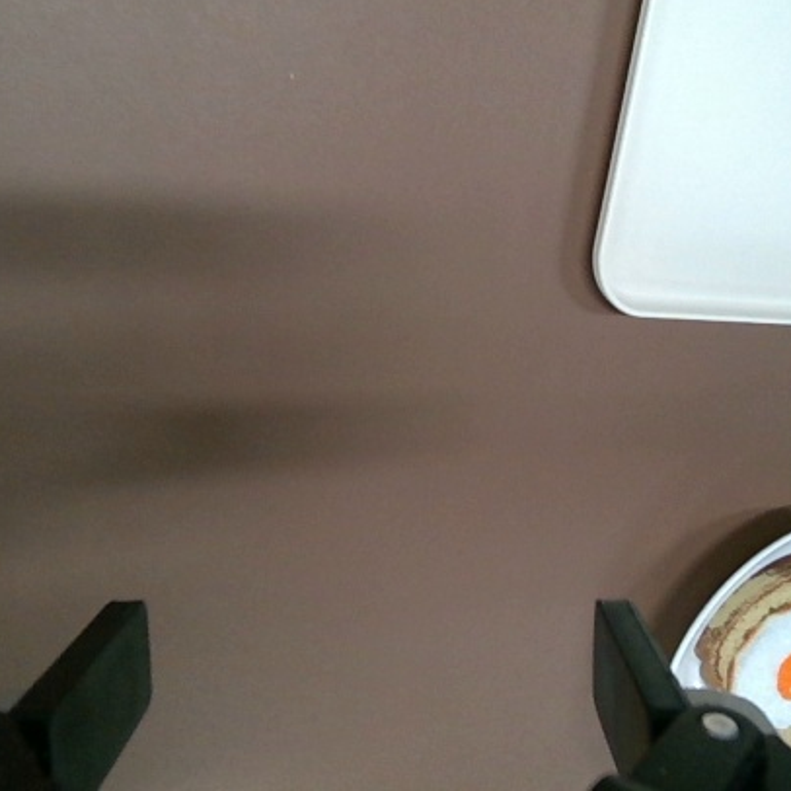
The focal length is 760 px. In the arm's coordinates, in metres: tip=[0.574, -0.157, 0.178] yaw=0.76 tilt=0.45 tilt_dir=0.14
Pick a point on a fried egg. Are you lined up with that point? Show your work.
Fried egg: pixel (790, 665)
Going straight down, the gripper lands at: (243, 349)
Gap right in the image ~ 0.323 m
Gap up in the image ~ -0.258 m
Image right, in the arm's axes = (cos(yaw), sin(yaw)) = (cos(0.76), sin(0.76)) = (0.725, 0.689)
Image up, in the arm's axes = (-sin(yaw), cos(yaw)) = (-0.689, 0.725)
Move = gap right * image right + gap up * image up = 0.323 * (0.725, 0.689) + (-0.258) * (-0.689, 0.725) = (0.412, 0.035) m
New position = tip + move = (0.574, -0.157) + (0.412, 0.035) = (0.986, -0.122) m
Distance to move = sqrt(0.412**2 + 0.035**2) = 0.413 m
Lined up (within 0.02 m)? 0.413 >= 0.02, so no
